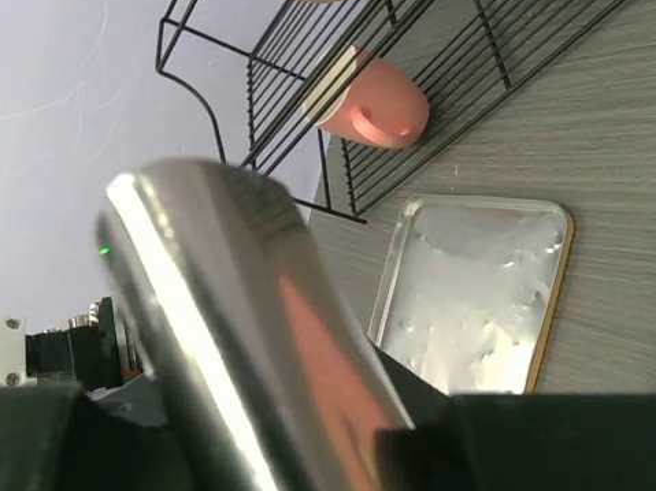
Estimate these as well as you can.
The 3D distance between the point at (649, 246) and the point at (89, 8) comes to 60.4 centimetres.
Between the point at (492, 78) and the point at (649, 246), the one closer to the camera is the point at (649, 246).
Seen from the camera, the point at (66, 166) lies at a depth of 61.0 centimetres.
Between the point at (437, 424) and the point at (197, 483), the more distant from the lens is the point at (197, 483).
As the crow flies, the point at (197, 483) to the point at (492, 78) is 48.1 centimetres.
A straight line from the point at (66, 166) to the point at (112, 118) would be 7.9 centimetres long.
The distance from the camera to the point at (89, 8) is 59.9 centimetres.
